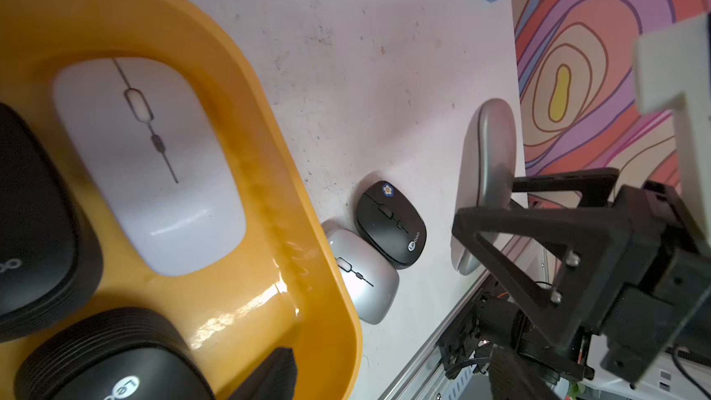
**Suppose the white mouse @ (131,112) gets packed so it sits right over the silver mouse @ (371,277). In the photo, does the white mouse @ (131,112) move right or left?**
right

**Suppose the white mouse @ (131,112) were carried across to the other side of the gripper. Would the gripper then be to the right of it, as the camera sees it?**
no

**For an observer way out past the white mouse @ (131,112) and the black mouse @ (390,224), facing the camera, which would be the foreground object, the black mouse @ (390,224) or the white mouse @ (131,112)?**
the black mouse

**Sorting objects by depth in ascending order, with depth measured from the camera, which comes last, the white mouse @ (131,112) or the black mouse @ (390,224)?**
the black mouse

